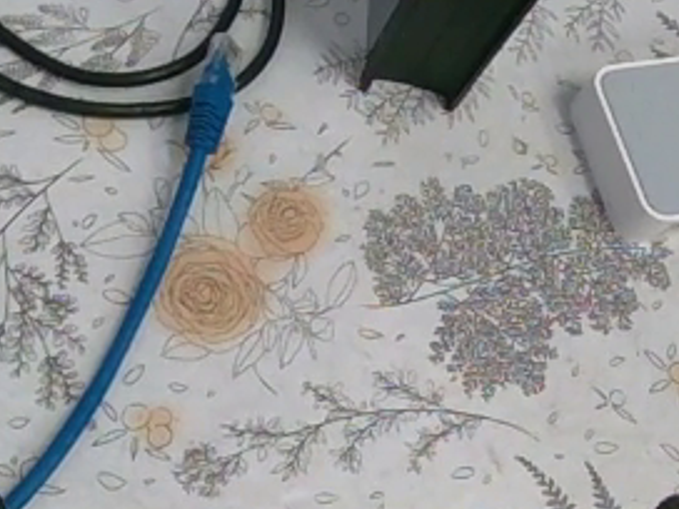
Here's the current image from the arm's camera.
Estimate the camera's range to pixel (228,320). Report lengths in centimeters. 37.0 centimeters
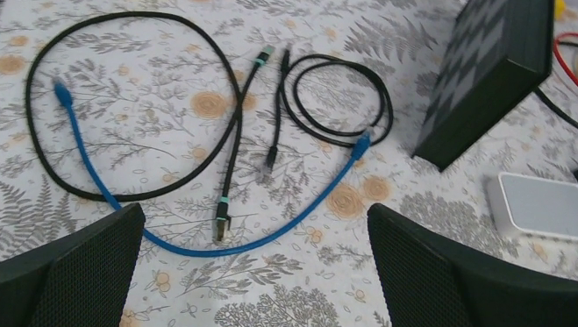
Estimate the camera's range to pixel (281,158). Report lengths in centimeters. 40.3 centimeters
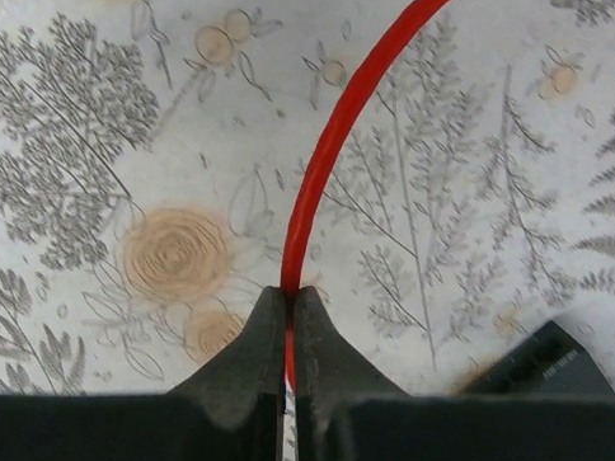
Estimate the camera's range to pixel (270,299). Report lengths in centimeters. 12.8 centimeters
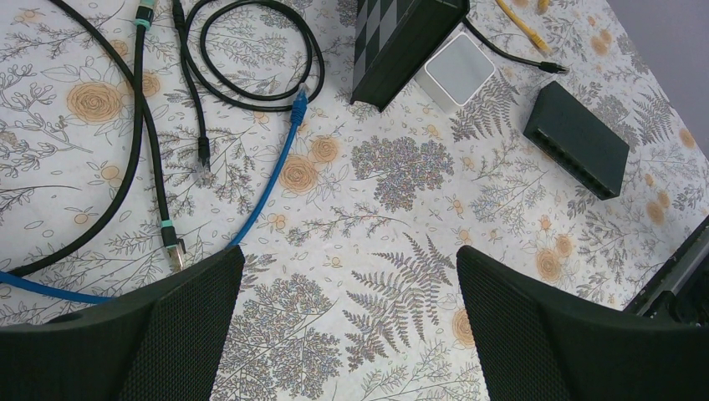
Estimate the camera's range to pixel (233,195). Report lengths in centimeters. 32.5 centimeters
